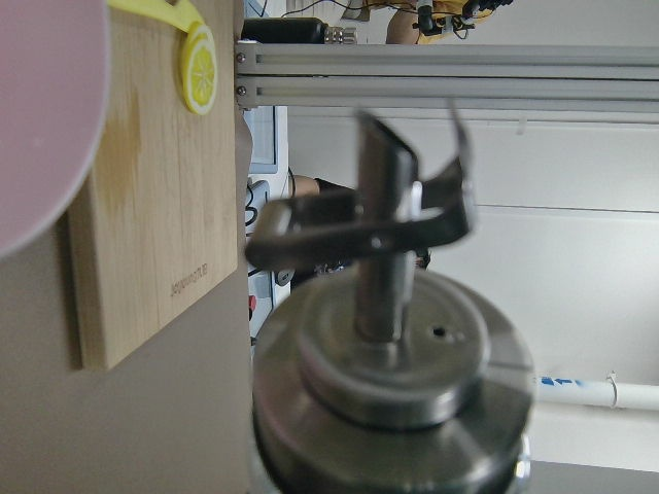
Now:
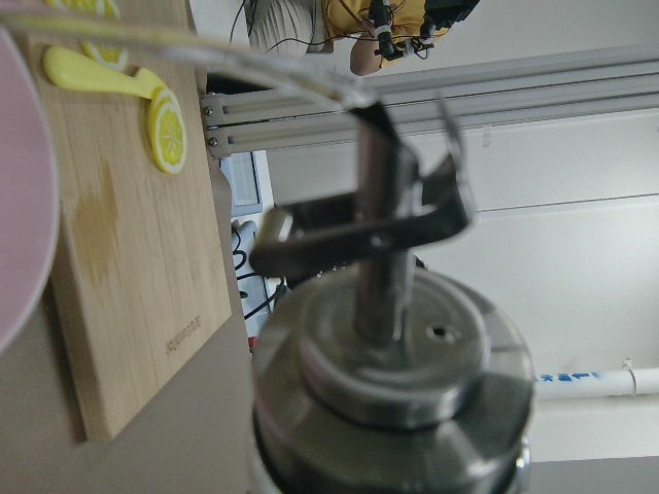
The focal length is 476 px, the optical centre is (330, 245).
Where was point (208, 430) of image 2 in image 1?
[199, 378]
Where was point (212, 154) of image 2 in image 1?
[239, 103]
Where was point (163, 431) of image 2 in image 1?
[157, 372]
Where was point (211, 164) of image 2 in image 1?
[237, 112]
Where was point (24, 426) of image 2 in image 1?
[23, 344]
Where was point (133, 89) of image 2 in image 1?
[171, 18]
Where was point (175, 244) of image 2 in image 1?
[192, 187]
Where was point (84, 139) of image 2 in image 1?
[117, 61]
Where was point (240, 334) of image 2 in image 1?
[242, 290]
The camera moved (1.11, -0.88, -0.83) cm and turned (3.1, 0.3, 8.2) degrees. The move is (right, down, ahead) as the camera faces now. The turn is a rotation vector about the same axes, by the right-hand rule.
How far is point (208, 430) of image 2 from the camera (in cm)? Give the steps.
In image 1: (199, 378)
Lens distortion: small
Corrected for the turn = (199, 378) rotated by (-3.1, -0.3, -8.2) degrees = (217, 424)
Shift in x = 217 − 208 = 9 px, too small to triangulate
Depth by eye ≈ 47.3 cm
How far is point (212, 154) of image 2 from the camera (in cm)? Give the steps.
In image 1: (239, 103)
Lens distortion: small
Corrected for the turn = (239, 103) rotated by (-3.1, -0.3, -8.2) degrees = (220, 145)
Shift in y = 145 − 154 = -9 px, too small to triangulate
Depth by eye ≈ 53.7 cm
